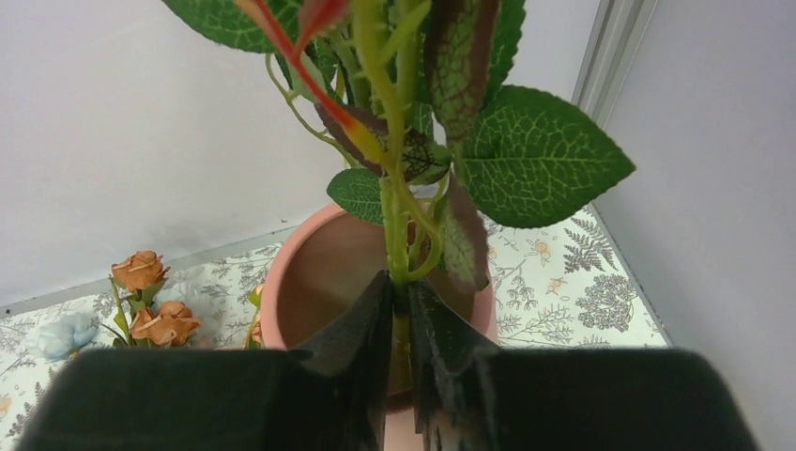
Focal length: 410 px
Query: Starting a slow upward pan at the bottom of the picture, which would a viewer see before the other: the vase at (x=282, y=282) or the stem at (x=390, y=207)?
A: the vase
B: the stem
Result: A: the vase
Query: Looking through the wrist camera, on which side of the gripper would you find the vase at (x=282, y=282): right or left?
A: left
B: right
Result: A: left
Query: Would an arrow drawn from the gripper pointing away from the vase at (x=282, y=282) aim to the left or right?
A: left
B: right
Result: B: right
